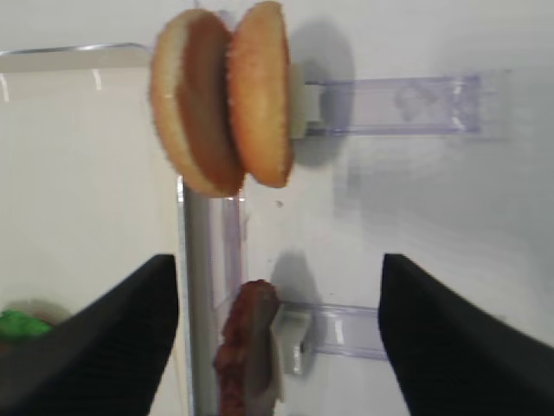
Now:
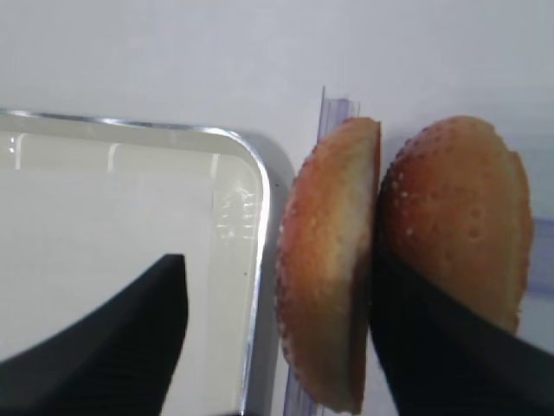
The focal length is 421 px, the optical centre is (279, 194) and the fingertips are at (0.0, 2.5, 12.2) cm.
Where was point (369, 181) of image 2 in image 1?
[183, 38]
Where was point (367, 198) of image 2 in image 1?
[180, 46]
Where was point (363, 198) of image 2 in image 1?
[178, 46]
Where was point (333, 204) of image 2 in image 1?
[163, 53]
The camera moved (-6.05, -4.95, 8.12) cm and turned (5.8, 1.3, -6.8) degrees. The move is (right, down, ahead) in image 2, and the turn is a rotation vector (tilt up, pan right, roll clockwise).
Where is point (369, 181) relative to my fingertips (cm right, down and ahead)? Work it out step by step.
In image 1: (183, 38)
Lens distortion: small
Corrected for the turn = (183, 38) rotated by (-5.8, -1.3, 6.8) degrees = (192, 74)
Parallax in x = 192 - 369 = -177 px
Pixels from centre = 192 - 279 = -87 px
Depth = (focal length * move right - pixels from centre * move ahead) / parallax = (421 * (-6.05) - (-87) * 8.12) / (-177) = (-2547.05 - (-706.44)) / (-177) = -1840.61 / (-177) = 10.4 cm
Right of the camera = (x - centre x) * depth / focal length = (369 - 279) * 10.4 / 421 = 2.2 cm
Down from the camera = (y - centre y) * depth / focal length = (181 - 194) * 10.4 / 421 = -0.3 cm
Offset = (right, down, depth) - fingertips = (2.2, -0.3, 10.4) - (0.0, 2.5, 12.2) = (2.2, -2.8, -1.8) cm
Is that point where the fingertips would close? no
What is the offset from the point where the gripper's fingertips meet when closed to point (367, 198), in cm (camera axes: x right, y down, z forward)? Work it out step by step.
In image 1: (180, 46)
Lens distortion: small
Corrected for the turn = (180, 46) rotated by (-5.8, -1.3, 6.8) degrees = (188, 81)
Parallax in x = 188 - 367 = -179 px
Pixels from centre = 188 - 279 = -91 px
Depth = (focal length * move right - pixels from centre * move ahead) / parallax = (421 * (-6.05) - (-91) * 8.12) / (-179) = (-2547.05 - (-738.92)) / (-179) = -1808.13 / (-179) = 10.1 cm
Right of the camera = (x - centre x) * depth / focal length = (367 - 279) * 10.1 / 421 = 2.1 cm
Down from the camera = (y - centre y) * depth / focal length = (198 - 194) * 10.1 / 421 = 0.1 cm
Offset = (right, down, depth) - fingertips = (2.1, 0.1, 10.1) - (0.0, 2.5, 12.2) = (2.1, -2.4, -2.1) cm
Is that point where the fingertips would close? no
